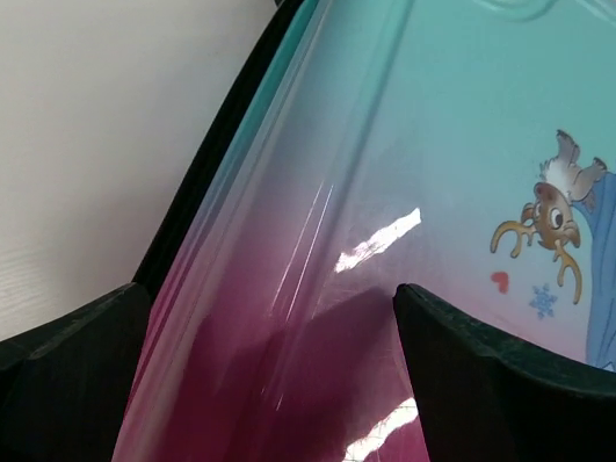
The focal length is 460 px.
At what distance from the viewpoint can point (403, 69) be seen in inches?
6.75

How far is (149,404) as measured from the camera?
0.401 feet

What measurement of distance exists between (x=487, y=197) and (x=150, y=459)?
0.458ft

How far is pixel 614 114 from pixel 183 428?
0.758ft

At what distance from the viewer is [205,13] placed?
345 millimetres

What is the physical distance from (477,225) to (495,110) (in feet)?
0.159

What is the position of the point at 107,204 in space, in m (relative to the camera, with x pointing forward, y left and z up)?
(0.309, 0.139, 0.018)

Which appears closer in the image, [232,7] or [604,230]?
[604,230]

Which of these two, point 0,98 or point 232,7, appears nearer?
point 0,98

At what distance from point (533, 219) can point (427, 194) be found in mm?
50

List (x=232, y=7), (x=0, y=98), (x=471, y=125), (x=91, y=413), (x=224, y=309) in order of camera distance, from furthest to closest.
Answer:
(x=232, y=7) > (x=0, y=98) > (x=471, y=125) > (x=224, y=309) > (x=91, y=413)

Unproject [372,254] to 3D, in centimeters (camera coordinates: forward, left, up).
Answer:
(14.7, -2.1, -0.8)

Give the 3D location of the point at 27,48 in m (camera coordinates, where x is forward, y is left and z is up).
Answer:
(0.292, 0.186, 0.121)

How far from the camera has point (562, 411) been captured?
5.9cm

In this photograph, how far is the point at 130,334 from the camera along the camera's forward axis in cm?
12.8

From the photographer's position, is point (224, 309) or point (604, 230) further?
point (604, 230)

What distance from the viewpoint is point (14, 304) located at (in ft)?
0.926

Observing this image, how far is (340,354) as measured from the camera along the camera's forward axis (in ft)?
0.458

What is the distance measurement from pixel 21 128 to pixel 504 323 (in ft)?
0.996

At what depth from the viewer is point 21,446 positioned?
7.5 centimetres

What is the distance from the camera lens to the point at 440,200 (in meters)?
0.161

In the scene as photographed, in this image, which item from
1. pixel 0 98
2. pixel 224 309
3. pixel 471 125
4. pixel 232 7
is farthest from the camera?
pixel 232 7

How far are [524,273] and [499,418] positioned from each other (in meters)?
0.110
